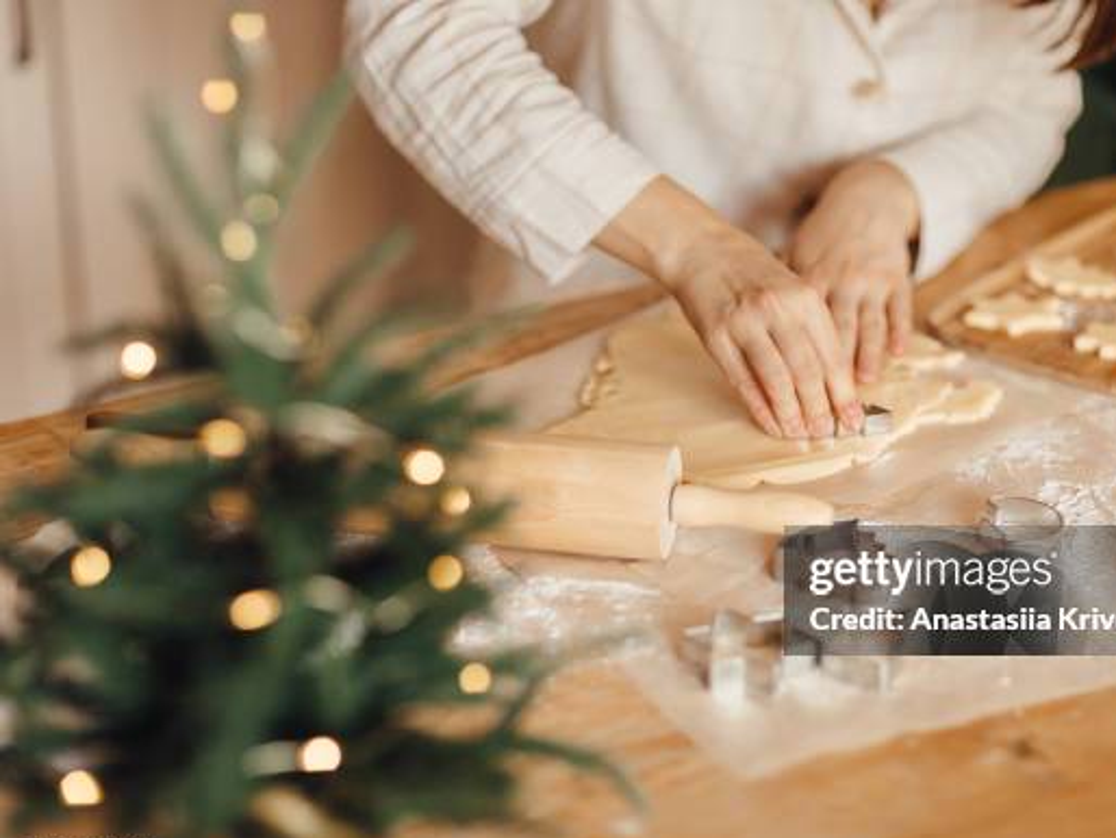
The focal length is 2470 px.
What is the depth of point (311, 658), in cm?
106.0
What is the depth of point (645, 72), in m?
1.764
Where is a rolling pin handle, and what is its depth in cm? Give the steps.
Location: (747, 509)
Edges: (669, 504), (834, 515)
Size in pixels = sqrt((834 - 669)^2 + (515 - 504)^2) = 165 px
Real size: about 9.2 cm
Depth = focal length * real size / size in pixels = 2470 * 9.2 / 165 = 137.7 cm
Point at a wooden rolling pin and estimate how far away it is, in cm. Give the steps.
Location: (578, 496)
Edges: (77, 443), (832, 515)
Size in pixels = sqrt((832 - 77)^2 + (515 - 443)^2) = 758 px
Real size: about 42.0 cm
Depth = focal length * real size / size in pixels = 2470 * 42.0 / 758 = 136.9 cm
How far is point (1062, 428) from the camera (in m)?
1.537
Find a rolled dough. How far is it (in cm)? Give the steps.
Location: (724, 426)
Edges: (554, 426), (984, 417)
Size in pixels = sqrt((984 - 554)^2 + (426 - 417)^2) = 430 px
Real size: about 27.2 cm
Depth = focal length * real size / size in pixels = 2470 * 27.2 / 430 = 156.2 cm
